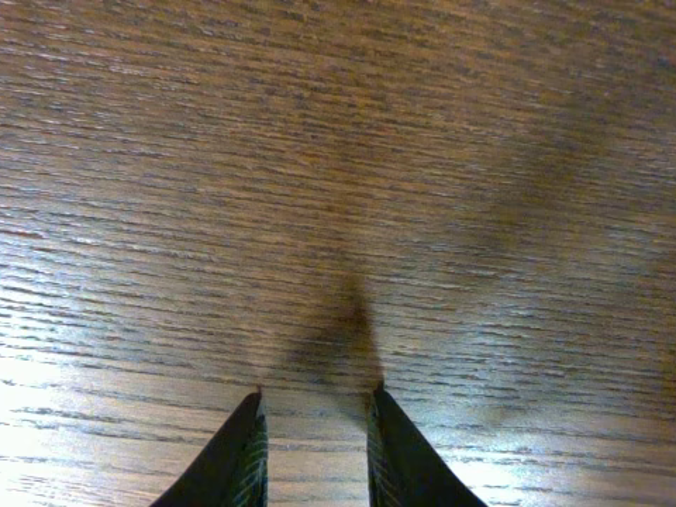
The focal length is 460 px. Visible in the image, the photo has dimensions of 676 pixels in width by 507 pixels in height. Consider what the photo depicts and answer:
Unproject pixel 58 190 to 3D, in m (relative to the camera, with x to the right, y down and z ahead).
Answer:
(-0.051, -0.011, 0.081)

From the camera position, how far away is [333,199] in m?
0.083

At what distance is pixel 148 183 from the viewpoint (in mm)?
81

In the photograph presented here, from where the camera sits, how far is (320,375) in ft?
0.312

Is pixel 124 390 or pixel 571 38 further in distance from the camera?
pixel 124 390

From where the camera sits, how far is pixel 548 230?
8.5 centimetres

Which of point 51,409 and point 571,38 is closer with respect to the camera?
point 571,38

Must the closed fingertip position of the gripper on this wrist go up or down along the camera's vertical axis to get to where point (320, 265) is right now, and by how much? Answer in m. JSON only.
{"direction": "up", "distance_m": 0.032}

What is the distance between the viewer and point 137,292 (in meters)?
0.088

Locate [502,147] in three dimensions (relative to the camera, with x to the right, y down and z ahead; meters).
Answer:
(0.028, -0.018, 0.080)

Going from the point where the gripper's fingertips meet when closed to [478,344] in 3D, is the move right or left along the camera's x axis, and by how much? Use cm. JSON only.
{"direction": "right", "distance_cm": 3.3}

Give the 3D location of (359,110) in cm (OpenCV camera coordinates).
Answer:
(0.4, -2.4, 7.7)

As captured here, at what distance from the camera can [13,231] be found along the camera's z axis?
83mm

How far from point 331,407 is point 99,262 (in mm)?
56

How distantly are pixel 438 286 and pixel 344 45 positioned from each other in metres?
0.046

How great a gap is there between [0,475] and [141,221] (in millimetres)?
75

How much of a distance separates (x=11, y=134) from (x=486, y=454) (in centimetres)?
11.5

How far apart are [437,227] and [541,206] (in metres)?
0.019

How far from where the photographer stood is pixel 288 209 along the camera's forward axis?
3.27 inches

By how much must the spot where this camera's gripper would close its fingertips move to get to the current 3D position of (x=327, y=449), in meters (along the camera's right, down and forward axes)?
(0.002, 0.010, 0.007)

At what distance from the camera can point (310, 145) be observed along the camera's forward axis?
7.9 cm

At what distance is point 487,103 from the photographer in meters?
0.078

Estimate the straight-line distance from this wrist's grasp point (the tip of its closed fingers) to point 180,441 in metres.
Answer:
0.032

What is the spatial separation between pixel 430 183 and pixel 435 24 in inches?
1.01
